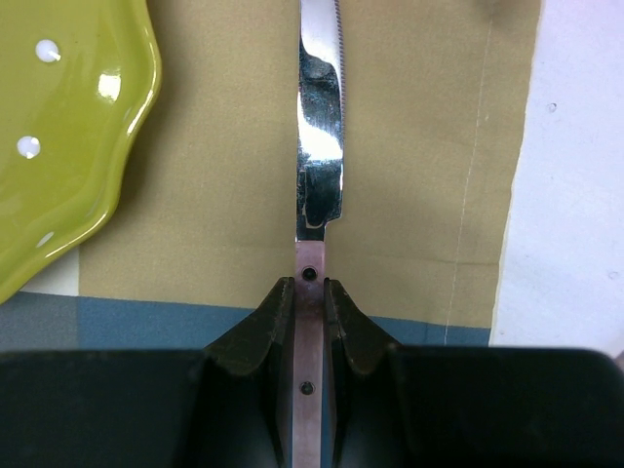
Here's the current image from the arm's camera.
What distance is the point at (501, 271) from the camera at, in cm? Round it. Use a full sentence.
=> Along the camera's viewing axis, the point at (501, 271) is 17 cm out.
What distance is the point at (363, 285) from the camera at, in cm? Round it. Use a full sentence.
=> Along the camera's viewing axis, the point at (363, 285) is 16 cm out.
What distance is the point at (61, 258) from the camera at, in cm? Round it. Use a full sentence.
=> Along the camera's viewing axis, the point at (61, 258) is 15 cm out.
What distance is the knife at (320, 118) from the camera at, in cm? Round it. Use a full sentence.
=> Along the camera's viewing axis, the knife at (320, 118) is 14 cm out.
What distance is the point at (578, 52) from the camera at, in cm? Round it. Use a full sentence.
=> Along the camera's viewing axis, the point at (578, 52) is 16 cm out.
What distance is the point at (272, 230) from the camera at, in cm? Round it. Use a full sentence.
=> Along the camera's viewing axis, the point at (272, 230) is 16 cm out.
